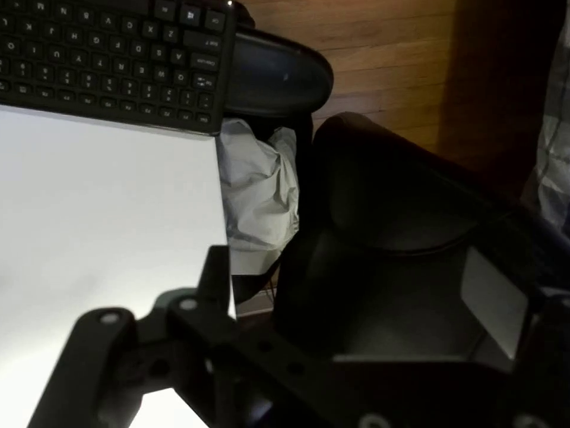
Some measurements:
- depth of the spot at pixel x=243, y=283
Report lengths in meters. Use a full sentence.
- The spot at pixel x=243, y=283 lies at roughly 0.921 metres from the camera.
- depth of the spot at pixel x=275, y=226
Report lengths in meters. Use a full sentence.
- The spot at pixel x=275, y=226 lies at roughly 0.755 metres from the camera.
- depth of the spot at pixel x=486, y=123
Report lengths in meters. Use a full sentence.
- The spot at pixel x=486, y=123 lies at roughly 1.449 metres from the camera.
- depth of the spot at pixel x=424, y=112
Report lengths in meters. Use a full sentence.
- The spot at pixel x=424, y=112 lies at roughly 1.380 metres from the camera.
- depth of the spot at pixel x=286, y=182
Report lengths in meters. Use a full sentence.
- The spot at pixel x=286, y=182 lies at roughly 0.732 metres from the camera.
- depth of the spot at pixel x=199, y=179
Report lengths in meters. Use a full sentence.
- The spot at pixel x=199, y=179 lies at roughly 0.505 metres from the camera.
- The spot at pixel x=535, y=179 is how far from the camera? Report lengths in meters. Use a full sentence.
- The photo places the spot at pixel x=535, y=179 at a depth of 1.116 metres.
